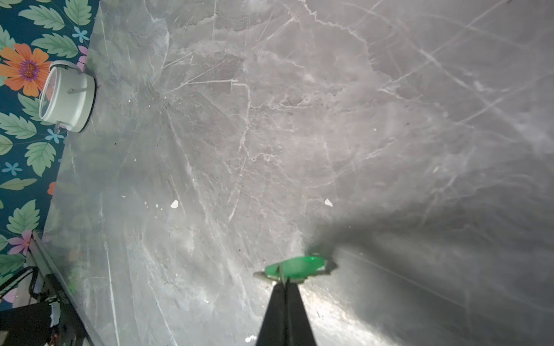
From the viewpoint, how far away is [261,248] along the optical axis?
166 mm

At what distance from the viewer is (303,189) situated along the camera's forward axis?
0.153 metres

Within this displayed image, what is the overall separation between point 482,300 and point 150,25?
0.478 metres

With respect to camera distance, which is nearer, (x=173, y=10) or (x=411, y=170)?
(x=411, y=170)

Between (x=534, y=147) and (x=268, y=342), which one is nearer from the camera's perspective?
(x=268, y=342)

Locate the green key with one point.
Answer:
(295, 266)

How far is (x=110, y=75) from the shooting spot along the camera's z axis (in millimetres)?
415

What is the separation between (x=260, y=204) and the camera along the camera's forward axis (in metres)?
0.172

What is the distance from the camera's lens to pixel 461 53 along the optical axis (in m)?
0.111

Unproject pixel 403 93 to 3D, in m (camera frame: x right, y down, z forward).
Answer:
(0.076, -0.045, 0.125)

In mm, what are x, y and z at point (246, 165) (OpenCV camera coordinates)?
(-26, -6, 187)

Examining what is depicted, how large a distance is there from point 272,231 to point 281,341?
0.100 meters

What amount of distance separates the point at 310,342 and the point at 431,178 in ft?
0.324

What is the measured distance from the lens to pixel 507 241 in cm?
9.2

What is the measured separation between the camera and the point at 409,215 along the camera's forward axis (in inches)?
4.50

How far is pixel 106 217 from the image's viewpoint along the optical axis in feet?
1.090

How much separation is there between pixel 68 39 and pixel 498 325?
862 mm

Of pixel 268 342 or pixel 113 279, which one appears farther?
pixel 113 279
